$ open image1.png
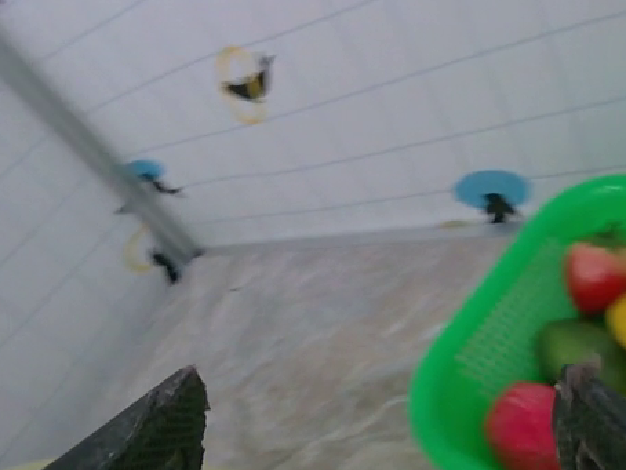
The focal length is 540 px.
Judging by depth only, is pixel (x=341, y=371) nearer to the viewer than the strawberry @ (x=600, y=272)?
no
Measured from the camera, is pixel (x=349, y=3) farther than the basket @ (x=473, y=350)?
yes
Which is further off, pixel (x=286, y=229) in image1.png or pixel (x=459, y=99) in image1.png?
pixel (x=286, y=229) in image1.png
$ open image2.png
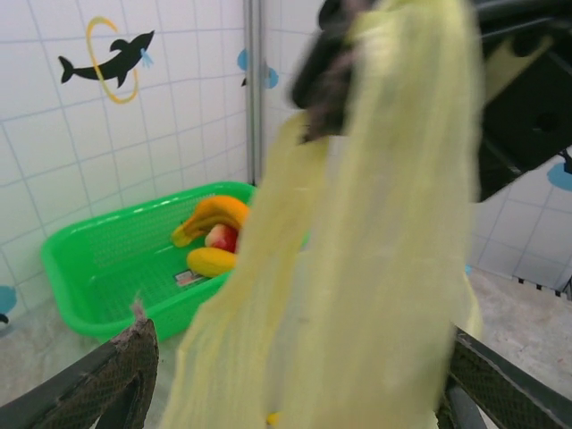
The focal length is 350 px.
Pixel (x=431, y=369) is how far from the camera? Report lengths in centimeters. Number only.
7.5
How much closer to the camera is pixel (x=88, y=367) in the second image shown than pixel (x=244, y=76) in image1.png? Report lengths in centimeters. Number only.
56.4
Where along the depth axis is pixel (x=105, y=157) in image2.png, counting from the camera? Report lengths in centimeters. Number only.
59.6
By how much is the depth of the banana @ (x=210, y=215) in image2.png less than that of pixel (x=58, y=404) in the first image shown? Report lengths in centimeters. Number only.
16.5
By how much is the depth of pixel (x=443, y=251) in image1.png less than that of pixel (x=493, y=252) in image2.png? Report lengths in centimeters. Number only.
10.4
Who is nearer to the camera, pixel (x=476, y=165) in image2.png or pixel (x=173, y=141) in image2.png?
pixel (x=476, y=165) in image2.png
